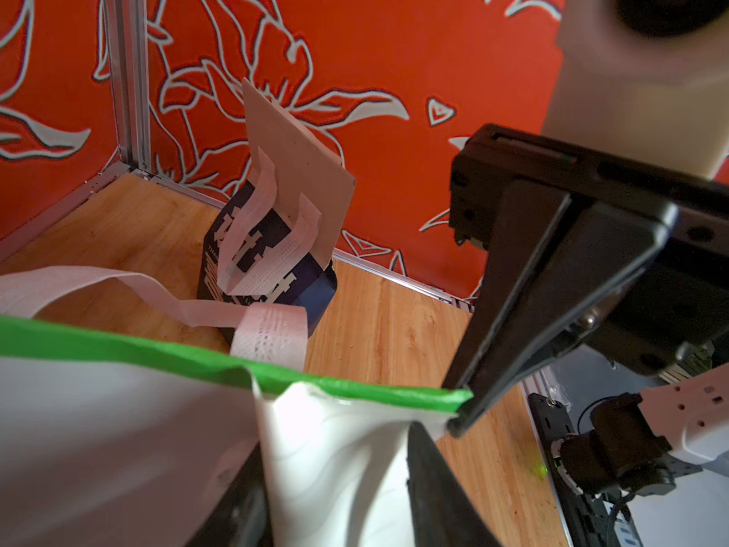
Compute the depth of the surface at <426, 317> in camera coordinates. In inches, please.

21.3in.

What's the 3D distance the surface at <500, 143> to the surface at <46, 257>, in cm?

46.2cm.

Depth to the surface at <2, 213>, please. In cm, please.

32.2cm.

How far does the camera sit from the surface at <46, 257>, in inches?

12.8in.

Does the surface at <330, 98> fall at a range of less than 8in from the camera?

No.

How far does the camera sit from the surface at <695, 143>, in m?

0.095m.

